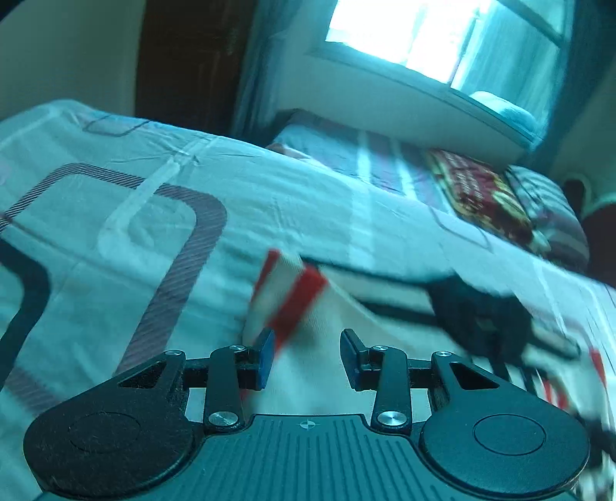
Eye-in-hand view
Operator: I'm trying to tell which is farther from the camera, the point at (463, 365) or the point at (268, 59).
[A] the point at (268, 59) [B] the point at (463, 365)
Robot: A
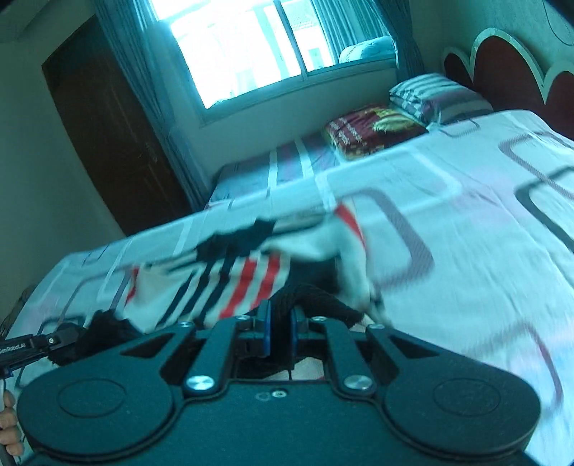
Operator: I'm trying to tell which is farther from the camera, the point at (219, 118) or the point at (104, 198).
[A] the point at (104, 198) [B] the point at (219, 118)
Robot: A
